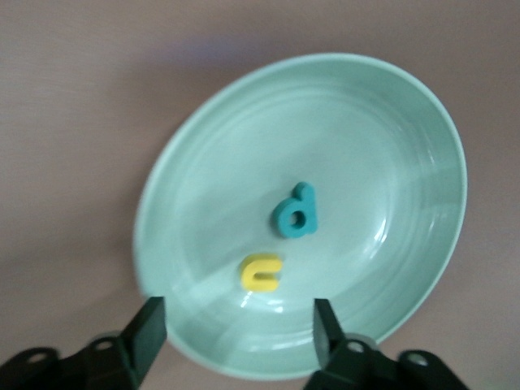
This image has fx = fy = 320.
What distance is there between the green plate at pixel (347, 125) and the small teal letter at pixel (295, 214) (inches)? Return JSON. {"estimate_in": 2.4}
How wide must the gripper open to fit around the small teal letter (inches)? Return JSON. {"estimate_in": 1.0}
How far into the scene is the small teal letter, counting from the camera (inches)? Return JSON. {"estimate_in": 7.5}
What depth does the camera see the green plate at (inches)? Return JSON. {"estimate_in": 7.1}
